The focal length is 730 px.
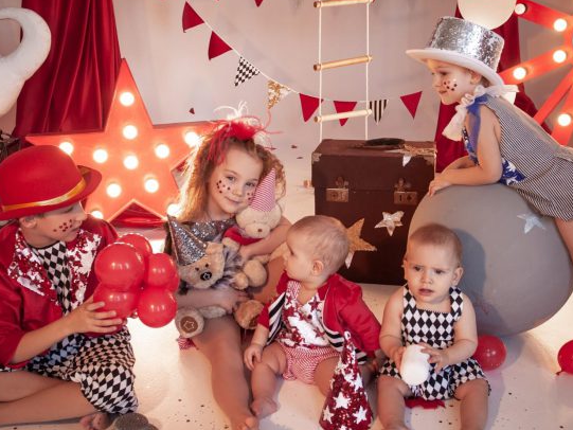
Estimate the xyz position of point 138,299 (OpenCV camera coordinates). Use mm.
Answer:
(-389, 221, 1931)

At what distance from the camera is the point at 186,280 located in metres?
2.43

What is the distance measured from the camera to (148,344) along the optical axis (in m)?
2.56

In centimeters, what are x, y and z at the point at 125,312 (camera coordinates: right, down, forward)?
(-42, 25, 190)

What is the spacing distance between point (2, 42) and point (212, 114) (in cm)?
145

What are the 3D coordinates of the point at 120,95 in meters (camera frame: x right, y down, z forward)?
(-0.75, -0.54, 3.31)

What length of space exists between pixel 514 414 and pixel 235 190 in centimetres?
109

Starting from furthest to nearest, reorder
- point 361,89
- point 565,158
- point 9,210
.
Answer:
point 361,89
point 565,158
point 9,210

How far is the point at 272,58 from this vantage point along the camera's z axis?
5.08 metres

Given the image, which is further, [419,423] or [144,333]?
[144,333]

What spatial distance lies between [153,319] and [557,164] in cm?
133

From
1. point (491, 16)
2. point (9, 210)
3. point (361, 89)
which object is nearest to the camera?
point (9, 210)

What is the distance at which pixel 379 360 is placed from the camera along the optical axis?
229 cm

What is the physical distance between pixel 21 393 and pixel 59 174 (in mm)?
630

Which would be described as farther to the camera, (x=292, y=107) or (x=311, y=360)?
(x=292, y=107)

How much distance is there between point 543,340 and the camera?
2.53 metres

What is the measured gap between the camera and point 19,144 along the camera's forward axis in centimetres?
377

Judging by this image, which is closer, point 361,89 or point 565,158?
point 565,158

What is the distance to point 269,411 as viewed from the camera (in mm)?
2129

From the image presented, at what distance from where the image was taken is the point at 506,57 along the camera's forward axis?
411cm

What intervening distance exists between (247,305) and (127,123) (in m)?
1.29

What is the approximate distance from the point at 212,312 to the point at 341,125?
285 centimetres

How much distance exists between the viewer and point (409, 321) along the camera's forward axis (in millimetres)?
2155
